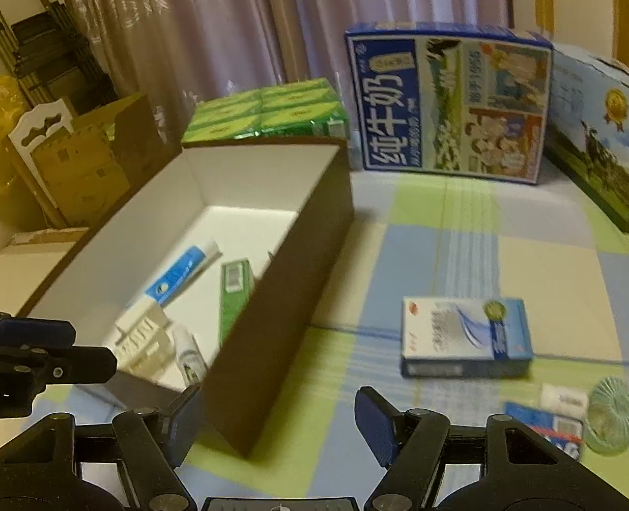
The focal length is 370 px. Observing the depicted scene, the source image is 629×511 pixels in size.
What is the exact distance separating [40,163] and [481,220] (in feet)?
4.479

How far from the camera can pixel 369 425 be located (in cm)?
10.7

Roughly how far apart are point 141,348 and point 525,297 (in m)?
0.406

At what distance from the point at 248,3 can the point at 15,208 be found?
1.278 metres

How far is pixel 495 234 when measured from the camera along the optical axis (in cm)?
44.9

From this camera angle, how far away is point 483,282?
395 mm

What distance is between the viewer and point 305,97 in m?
0.629

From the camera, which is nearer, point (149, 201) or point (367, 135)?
point (149, 201)

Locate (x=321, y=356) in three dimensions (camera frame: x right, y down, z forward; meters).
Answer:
(0.008, 0.096, 0.358)

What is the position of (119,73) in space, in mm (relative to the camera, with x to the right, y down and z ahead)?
(-944, -955, 1586)

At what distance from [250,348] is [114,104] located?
4.075 feet

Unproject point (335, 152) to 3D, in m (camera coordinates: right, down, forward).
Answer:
(0.024, -0.113, 0.408)

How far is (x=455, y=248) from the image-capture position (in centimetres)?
44.0

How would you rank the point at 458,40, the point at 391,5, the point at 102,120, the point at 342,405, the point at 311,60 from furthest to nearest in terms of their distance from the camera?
the point at 311,60, the point at 391,5, the point at 102,120, the point at 458,40, the point at 342,405

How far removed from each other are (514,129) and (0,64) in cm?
185.1

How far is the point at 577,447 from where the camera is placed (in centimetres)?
21.5

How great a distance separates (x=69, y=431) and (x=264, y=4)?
1572 mm

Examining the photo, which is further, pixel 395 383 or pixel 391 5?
pixel 391 5

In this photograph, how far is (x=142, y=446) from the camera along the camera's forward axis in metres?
0.069

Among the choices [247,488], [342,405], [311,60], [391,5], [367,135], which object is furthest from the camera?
[311,60]

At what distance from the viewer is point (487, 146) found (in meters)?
0.502

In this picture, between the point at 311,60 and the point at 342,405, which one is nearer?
the point at 342,405

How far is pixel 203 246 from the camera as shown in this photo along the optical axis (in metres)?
0.475
